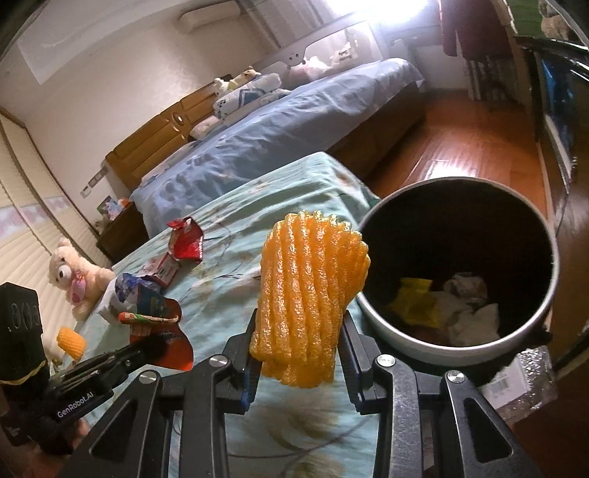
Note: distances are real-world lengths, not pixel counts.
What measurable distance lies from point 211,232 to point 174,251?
68 mm

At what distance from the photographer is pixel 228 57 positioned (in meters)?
2.23

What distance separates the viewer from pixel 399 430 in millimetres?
43

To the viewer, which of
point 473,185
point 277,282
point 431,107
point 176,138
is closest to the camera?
point 277,282

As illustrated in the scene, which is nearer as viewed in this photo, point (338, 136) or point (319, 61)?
point (338, 136)

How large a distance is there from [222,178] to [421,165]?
3.050 ft

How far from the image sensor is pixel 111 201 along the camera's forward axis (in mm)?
1726

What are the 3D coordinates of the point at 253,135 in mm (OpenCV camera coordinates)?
(-125, -314, 676)

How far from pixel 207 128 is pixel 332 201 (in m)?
2.26

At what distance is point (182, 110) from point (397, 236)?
257.5cm

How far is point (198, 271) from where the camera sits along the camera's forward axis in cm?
28.9

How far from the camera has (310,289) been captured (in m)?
0.10

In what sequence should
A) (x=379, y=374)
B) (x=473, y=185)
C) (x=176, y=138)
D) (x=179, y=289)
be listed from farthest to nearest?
1. (x=176, y=138)
2. (x=179, y=289)
3. (x=473, y=185)
4. (x=379, y=374)

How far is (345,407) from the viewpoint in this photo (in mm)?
107

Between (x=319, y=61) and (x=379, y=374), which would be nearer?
(x=379, y=374)

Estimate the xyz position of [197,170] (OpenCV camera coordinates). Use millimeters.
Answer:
(-268, -192, 613)

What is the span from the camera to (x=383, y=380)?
0.07 metres

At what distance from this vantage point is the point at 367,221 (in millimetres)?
232

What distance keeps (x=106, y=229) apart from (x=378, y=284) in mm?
2279

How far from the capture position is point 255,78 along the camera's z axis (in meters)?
1.54

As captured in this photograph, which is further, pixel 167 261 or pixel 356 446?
pixel 167 261

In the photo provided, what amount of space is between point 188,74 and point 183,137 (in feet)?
2.65

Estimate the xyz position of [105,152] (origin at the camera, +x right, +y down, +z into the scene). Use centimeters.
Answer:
(-183.2, -87.4, 169.1)
